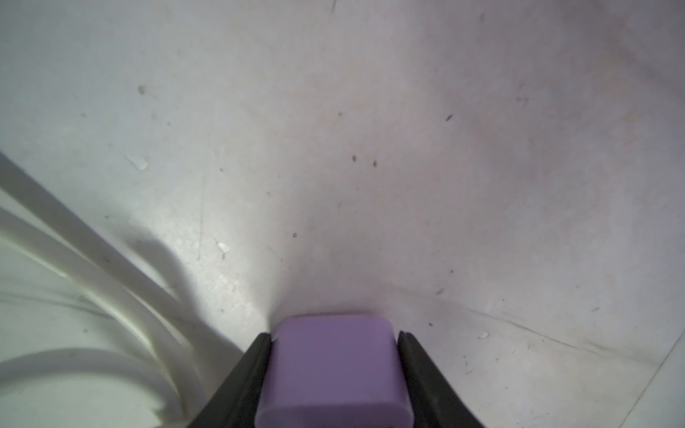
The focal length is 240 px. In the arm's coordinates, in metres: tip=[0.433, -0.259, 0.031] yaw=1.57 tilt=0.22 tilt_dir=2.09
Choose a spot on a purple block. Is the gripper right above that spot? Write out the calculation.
Purple block: at (334, 381)
Spot straight below the gripper: (338, 346)
Offset right in the picture ≈ -0.005 m
Offset up in the picture ≈ 0.009 m (measured in the arm's xy plane; from this camera angle, the point appears below the landing spot)
Picture right, in the arm's axes = (cos(yaw), sin(yaw)) = (cos(1.57), sin(1.57)) = (0.001, 1.000)
Picture up, in the arm's axes = (-sin(yaw), cos(yaw)) = (-1.000, 0.001)
Move = offset right × picture right + offset up × picture up = -0.005 × (0.001, 1.000) + 0.009 × (-1.000, 0.001) = (-0.009, -0.005) m
Goal = tip + move = (0.433, -0.259) + (-0.009, -0.005) = (0.424, -0.264) m
Length of the move = √((-0.009)² + (-0.005)²) = 0.010 m
Lined up (within 0.02 m)? 0.010 < 0.02, so yes
